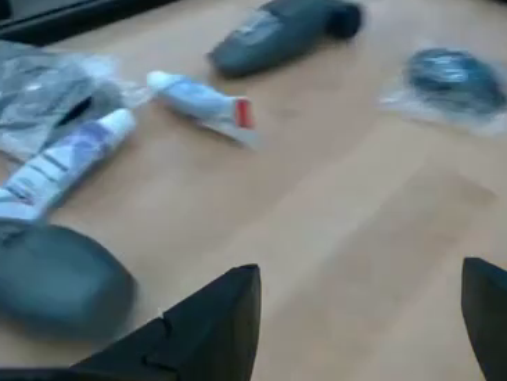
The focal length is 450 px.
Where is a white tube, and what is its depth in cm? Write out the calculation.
Position in the image: (43, 179)
Edges: (40, 152), (66, 193)
Size in the image = sqrt((66 - 40)^2 + (193 - 152)^2) = 49 px
Physical size: about 2.8 cm
Distance = focal length * physical size / size in the image = 450 * 2.8 / 49 = 25.7 cm
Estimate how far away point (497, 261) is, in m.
0.246
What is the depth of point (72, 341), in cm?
19.9
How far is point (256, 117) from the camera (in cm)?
31.9
